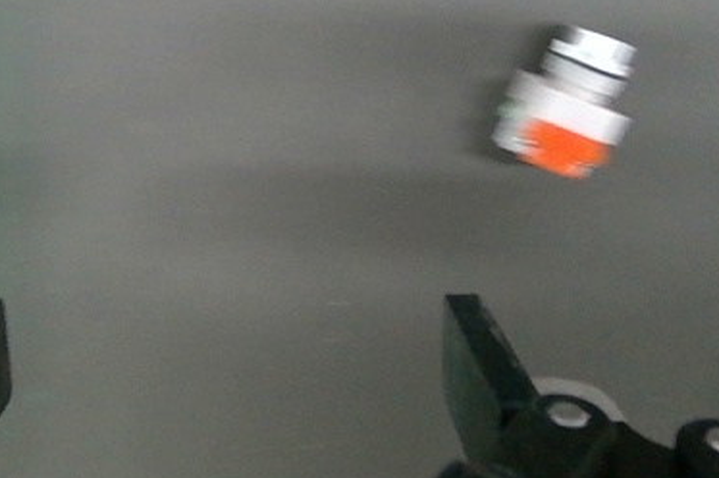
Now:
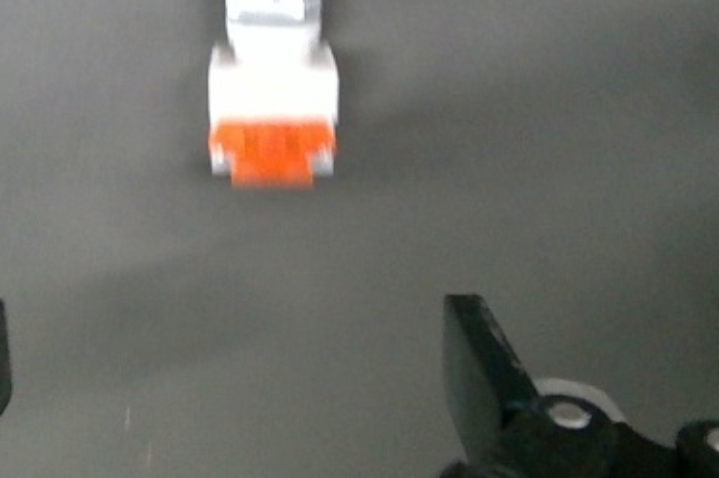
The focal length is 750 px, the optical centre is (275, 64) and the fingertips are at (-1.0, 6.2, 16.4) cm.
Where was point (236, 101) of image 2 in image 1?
[549, 110]
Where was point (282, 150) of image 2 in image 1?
[565, 153]
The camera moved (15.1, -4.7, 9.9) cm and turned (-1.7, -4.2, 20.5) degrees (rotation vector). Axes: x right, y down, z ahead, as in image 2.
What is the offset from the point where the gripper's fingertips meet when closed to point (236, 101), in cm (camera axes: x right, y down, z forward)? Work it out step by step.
Same point in image 1: (549, 110)
Lens distortion: small
With the camera's turn undone = (549, 110) rotated by (1.7, 4.2, -20.5) degrees = (607, -23)
Parallax in x = 607 - 236 = 371 px
Pixels from centre = 607 - 275 = 332 px
Depth = (focal length * move right - pixels from centre * move ahead) / parallax = (750 * 15.1 - 332 * 9.9) / 371 = (11325 - 3286.8) / 371 = 8038.2 / 371 = 21.7 cm
Right of the camera = (x - centre x) * depth / focal length = (236 - 275) * 21.7 / 750 = -1.1 cm
Down from the camera = (y - centre y) * depth / focal length = (101 - 64) * 21.7 / 750 = 1.1 cm
Offset = (right, down, depth) - fingertips = (-1.1, 1.1, 21.7) - (-1.0, 6.2, 16.4) = (-0.1, -5.1, 5.3) cm
If I closed now, would that point be between the fingertips? no
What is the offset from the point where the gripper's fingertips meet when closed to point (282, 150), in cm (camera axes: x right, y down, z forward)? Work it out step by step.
Same point in image 1: (565, 153)
Lens distortion: small
With the camera's turn undone = (565, 153) rotated by (1.7, 4.2, -20.5) degrees = (638, 13)
Parallax in x = 638 - 282 = 356 px
Pixels from centre = 638 - 275 = 363 px
Depth = (focal length * move right - pixels from centre * move ahead) / parallax = (750 * 15.1 - 363 * 9.9) / 356 = (11325 - 3593.7) / 356 = 7731.3 / 356 = 21.7 cm
Right of the camera = (x - centre x) * depth / focal length = (282 - 275) * 21.7 / 750 = 0.2 cm
Down from the camera = (y - centre y) * depth / focal length = (150 - 64) * 21.7 / 750 = 2.5 cm
Offset = (right, down, depth) - fingertips = (0.2, 2.5, 21.7) - (-1.0, 6.2, 16.4) = (1.2, -3.7, 5.3) cm
If I closed now, would that point be between the fingertips? no
